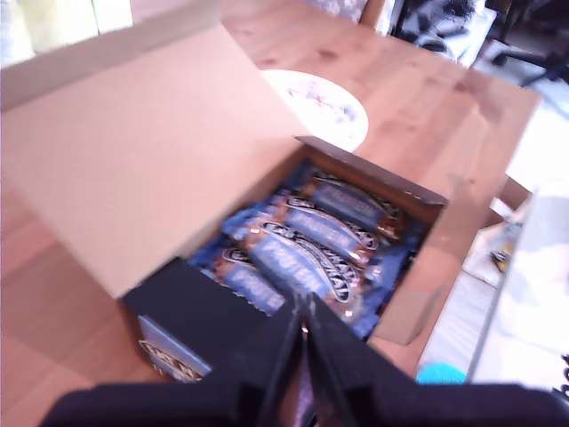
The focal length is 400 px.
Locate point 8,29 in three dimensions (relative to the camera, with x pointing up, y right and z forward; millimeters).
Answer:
(235, -351, 497)

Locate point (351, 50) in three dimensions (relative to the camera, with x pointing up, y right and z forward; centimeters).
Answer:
(29.7, 10.8, 71.4)

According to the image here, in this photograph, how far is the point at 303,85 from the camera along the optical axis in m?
0.567

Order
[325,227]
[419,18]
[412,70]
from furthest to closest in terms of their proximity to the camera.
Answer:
[419,18]
[412,70]
[325,227]

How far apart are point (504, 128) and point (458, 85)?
0.390 feet

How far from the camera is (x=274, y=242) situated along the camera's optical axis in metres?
0.309

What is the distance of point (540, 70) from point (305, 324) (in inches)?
115.03

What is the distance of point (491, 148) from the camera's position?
0.564m

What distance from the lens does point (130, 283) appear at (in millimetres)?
259

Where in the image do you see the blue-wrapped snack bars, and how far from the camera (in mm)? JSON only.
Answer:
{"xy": [307, 250], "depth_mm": 311}

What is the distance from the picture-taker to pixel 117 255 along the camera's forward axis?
0.855 feet

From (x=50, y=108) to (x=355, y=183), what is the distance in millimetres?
256

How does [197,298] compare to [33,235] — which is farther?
[33,235]

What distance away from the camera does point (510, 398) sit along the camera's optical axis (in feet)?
0.178

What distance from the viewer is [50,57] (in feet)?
0.864

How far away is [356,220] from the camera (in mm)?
366

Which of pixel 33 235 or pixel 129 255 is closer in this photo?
pixel 129 255

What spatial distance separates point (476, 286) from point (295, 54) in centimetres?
93.7
